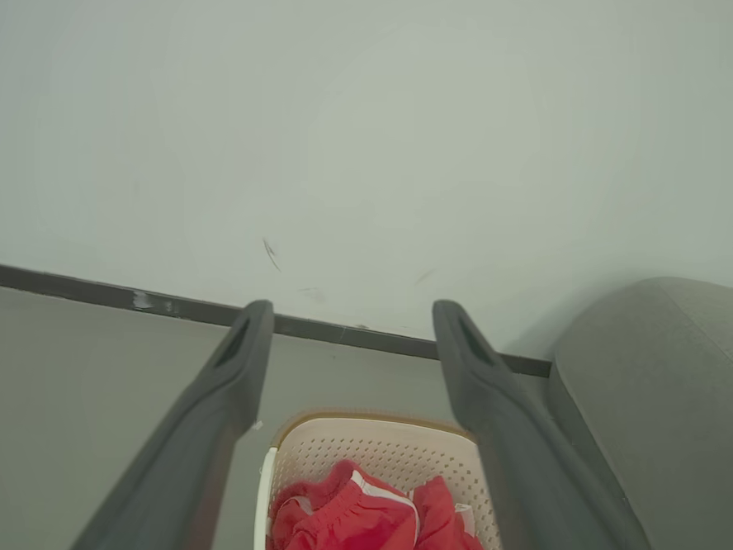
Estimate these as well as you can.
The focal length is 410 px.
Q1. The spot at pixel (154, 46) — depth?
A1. ~43.6cm

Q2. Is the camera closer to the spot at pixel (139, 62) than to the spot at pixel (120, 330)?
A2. Yes

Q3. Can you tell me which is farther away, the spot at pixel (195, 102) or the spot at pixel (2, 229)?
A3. The spot at pixel (2, 229)

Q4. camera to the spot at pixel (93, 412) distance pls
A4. ~51.6cm

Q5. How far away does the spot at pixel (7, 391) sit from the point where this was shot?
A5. ~49.8cm

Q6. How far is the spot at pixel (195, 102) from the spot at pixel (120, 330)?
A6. ~37.3cm

